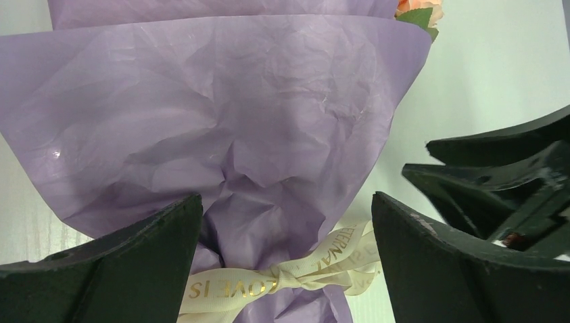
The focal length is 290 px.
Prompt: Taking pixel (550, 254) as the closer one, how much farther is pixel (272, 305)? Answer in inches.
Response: About 1.9 inches.

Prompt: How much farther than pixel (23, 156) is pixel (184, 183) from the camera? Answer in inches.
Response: About 1.3 inches.

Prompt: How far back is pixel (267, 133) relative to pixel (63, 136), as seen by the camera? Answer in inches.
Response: About 1.7 inches.

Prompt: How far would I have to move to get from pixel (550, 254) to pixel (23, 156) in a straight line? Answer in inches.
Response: About 9.7 inches.

